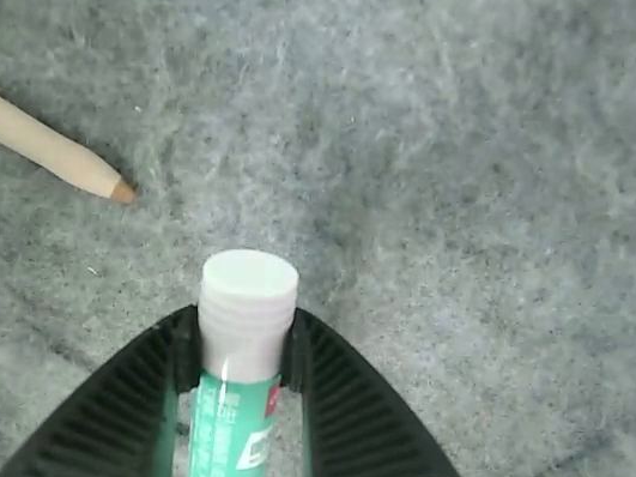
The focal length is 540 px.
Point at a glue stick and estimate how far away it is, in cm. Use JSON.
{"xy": [247, 299], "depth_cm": 11.8}
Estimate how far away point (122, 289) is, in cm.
17.5
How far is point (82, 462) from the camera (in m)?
0.08
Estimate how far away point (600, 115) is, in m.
0.16
